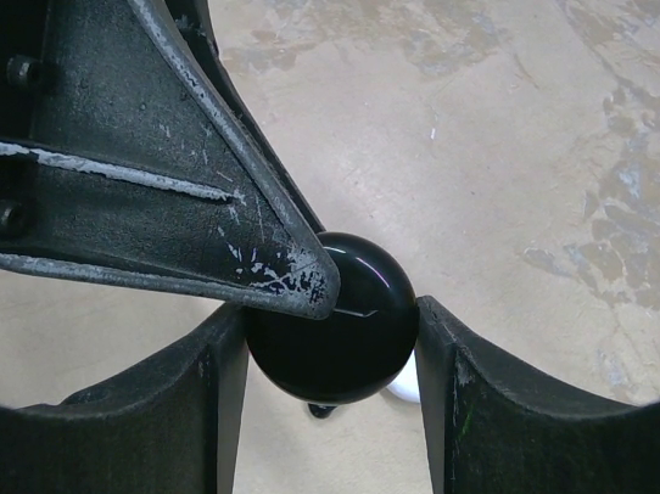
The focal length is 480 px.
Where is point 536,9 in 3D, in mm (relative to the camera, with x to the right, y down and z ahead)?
(165, -190, 379)

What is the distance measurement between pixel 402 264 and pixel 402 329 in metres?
0.187

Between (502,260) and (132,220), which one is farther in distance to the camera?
(502,260)

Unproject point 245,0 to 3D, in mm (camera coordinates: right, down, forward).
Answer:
(-70, -203, 396)

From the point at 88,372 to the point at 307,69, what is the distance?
0.263 metres

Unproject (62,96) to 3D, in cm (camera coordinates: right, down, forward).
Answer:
(-5.6, -3.2, 10.1)

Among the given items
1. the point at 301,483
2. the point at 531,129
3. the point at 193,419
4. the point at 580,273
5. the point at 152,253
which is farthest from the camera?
the point at 531,129

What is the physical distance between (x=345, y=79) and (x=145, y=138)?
0.285 m

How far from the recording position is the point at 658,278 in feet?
0.986

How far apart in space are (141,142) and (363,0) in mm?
345

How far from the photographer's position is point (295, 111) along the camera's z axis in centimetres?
35.6

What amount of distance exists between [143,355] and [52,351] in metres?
0.060

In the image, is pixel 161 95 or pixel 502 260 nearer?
pixel 161 95

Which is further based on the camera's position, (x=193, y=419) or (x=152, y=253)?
(x=152, y=253)

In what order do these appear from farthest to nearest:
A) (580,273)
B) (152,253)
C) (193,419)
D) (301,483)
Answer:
(580,273) → (301,483) → (152,253) → (193,419)

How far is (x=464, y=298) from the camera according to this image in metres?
0.302

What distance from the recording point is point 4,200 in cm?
9.9

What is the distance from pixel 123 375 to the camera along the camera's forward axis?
0.085 m

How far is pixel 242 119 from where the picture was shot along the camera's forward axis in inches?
5.78

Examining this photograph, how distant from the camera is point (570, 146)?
0.336 metres

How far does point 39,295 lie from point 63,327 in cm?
3.0

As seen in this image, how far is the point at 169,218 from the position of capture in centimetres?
10.7

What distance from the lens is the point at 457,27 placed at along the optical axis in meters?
0.376
